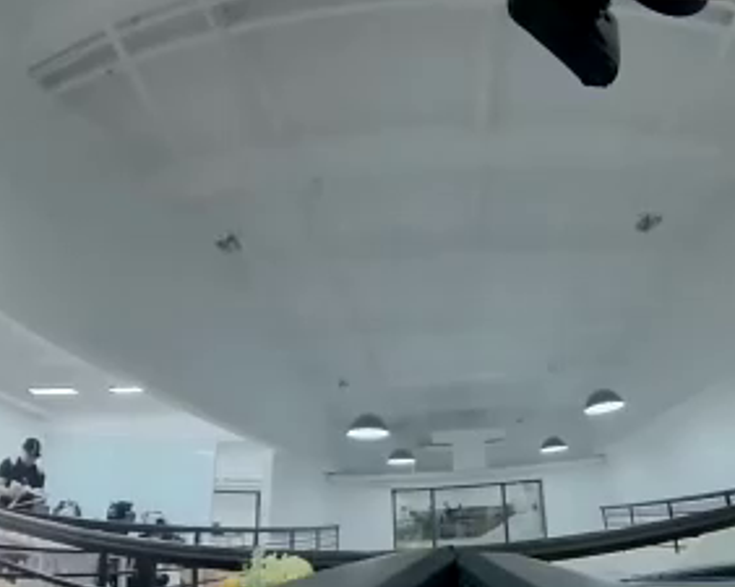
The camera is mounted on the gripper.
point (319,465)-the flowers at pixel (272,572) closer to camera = the flowers at pixel (272,572)
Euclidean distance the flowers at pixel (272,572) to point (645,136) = 3.32 meters
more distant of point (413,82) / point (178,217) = point (178,217)
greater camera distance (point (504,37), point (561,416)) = point (561,416)
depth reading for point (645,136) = 2.42 meters
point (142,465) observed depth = 5.23 meters
